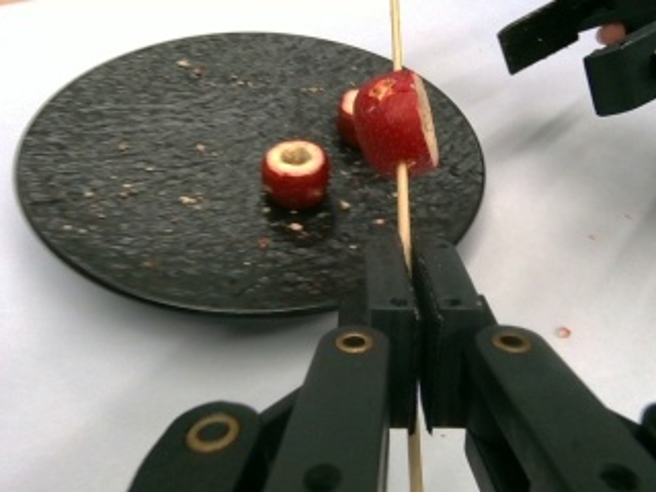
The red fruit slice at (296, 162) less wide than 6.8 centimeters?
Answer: yes
